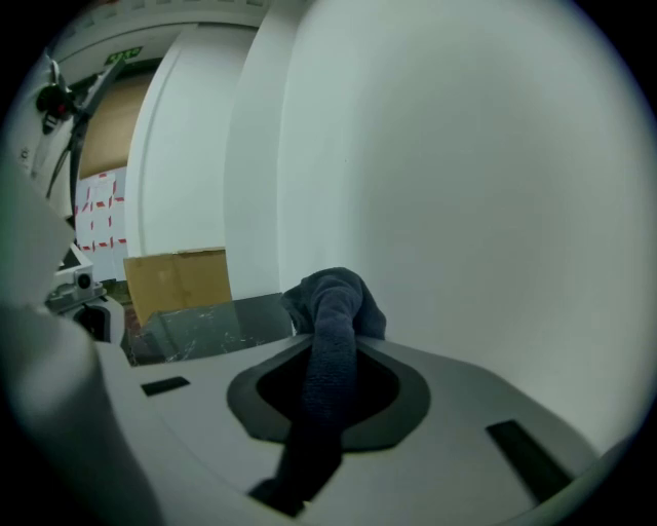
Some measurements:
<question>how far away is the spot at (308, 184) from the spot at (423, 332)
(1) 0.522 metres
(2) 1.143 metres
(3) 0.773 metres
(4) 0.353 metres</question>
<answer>(4) 0.353 metres</answer>
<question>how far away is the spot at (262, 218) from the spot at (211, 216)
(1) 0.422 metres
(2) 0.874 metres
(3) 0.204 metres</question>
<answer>(1) 0.422 metres</answer>
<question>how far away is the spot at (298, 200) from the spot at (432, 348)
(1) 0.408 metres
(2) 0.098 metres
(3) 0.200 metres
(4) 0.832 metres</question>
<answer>(1) 0.408 metres</answer>
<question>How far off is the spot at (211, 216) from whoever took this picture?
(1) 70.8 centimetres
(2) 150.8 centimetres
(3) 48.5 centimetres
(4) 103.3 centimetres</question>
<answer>(1) 70.8 centimetres</answer>
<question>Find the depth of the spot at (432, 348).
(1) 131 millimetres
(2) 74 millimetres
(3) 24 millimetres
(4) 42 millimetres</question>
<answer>(1) 131 millimetres</answer>
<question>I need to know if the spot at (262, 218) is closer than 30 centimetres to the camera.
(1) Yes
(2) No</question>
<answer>(2) No</answer>
